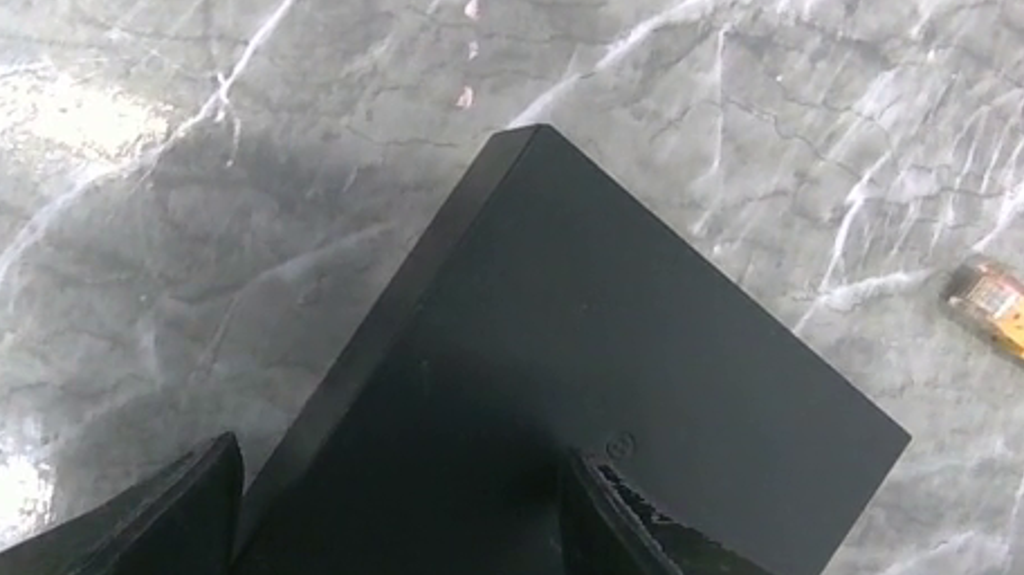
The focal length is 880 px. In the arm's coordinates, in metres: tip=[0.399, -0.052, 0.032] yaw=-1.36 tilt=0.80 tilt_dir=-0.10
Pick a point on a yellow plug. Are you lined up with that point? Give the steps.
Yellow plug: pixel (986, 297)
Where the gripper would land if lowered vertically: (397, 465)
Error right in the image ≈ 0.145 m
Error up in the image ≈ 0.026 m
Image right, in the arm's axes = (cos(yaw), sin(yaw)) = (cos(-1.36), sin(-1.36)) = (0.209, -0.978)
Image up, in the arm's axes = (-sin(yaw), cos(yaw)) = (0.978, 0.209)
Move = error right × image right + error up × image up = 0.145 × (0.209, -0.978) + 0.026 × (0.978, 0.209) = (0.056, -0.136) m
Goal = tip + move = (0.399, -0.052) + (0.056, -0.136) = (0.455, -0.188) m
Distance to move = √(0.056² + (-0.136)²) = 0.147 m
Lined up (within 0.02 m)? 0.147 ≥ 0.02, so no
